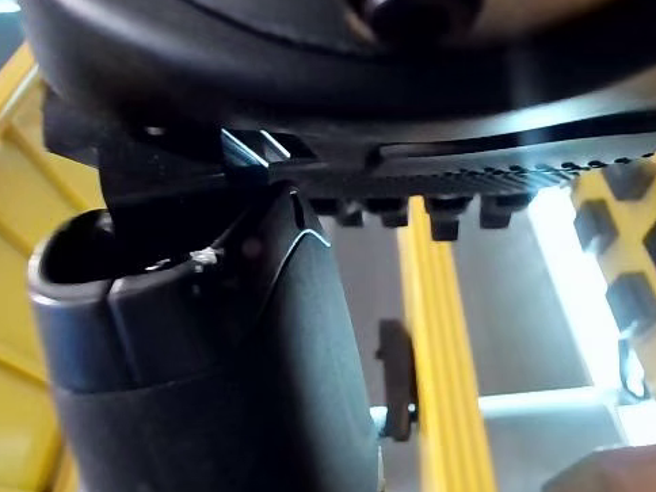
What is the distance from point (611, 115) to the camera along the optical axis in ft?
0.198

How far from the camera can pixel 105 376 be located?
58 mm

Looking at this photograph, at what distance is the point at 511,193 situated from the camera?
9.6cm

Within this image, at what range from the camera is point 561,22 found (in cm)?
5.1

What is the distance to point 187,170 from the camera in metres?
0.071

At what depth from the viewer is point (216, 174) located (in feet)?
0.231

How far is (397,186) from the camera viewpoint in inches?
3.64

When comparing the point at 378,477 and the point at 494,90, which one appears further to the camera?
the point at 378,477

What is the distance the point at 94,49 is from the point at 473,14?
0.162ft

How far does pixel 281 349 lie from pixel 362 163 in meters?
0.037

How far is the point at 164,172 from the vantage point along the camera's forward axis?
7.2 centimetres

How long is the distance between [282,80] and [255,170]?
0.022 meters

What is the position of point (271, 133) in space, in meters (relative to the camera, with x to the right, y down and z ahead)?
(-0.009, -0.018, 0.069)

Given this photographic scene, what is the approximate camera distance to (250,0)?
5.2cm

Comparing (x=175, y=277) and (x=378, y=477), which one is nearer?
(x=175, y=277)

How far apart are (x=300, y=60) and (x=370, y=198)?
53 mm

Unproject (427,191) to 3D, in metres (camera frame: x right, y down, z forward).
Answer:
(0.024, -0.013, 0.096)

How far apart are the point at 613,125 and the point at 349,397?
0.232 ft

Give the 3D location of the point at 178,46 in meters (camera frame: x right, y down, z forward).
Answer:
(-0.019, -0.026, 0.056)

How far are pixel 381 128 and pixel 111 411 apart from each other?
5.5 centimetres
